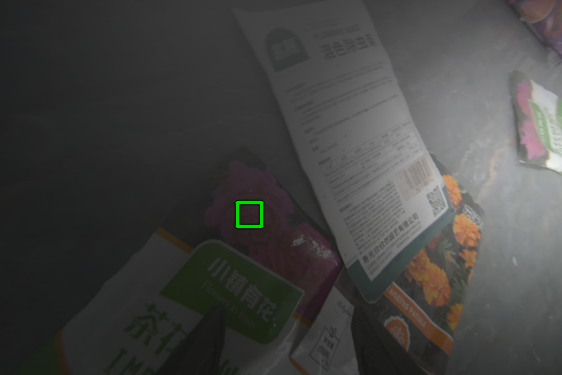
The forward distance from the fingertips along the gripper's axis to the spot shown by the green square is 2.9 centimeters.
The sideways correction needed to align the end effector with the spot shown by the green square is 2.0 centimeters to the left.
